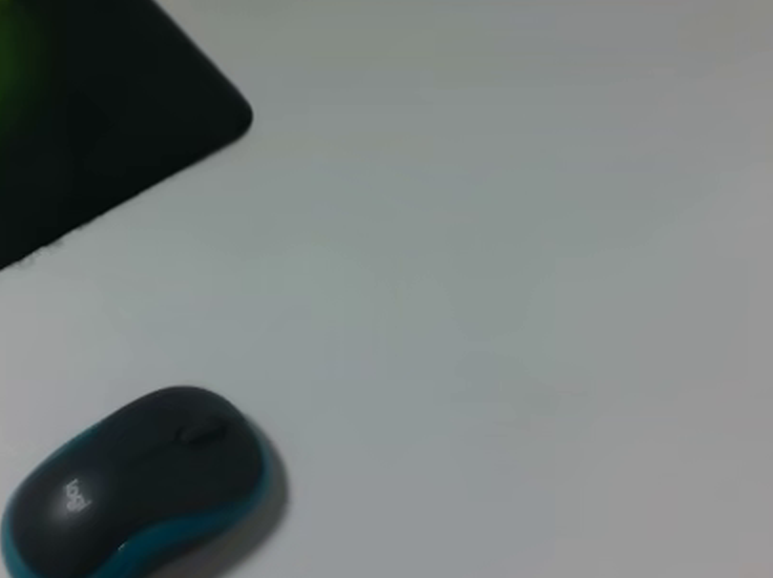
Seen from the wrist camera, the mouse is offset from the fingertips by 6 cm to the left.
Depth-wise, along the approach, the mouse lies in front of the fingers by 24 cm.
